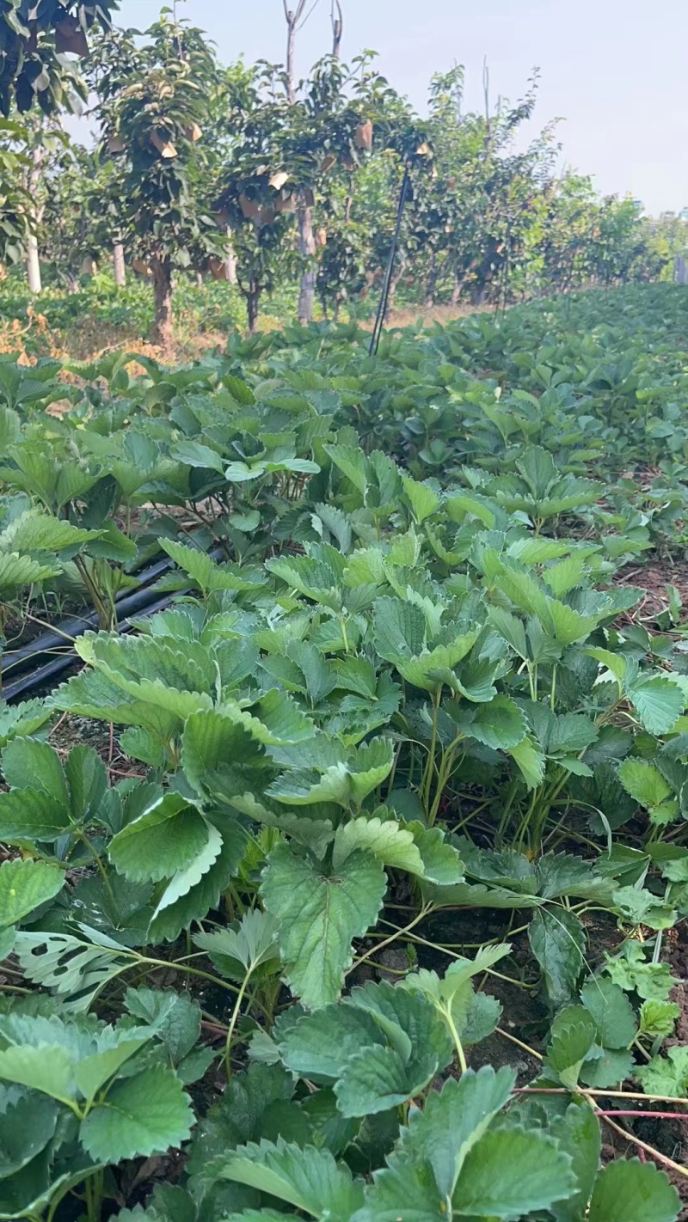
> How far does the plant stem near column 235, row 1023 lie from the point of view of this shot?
23.3 in
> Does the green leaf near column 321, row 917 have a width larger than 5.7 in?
no
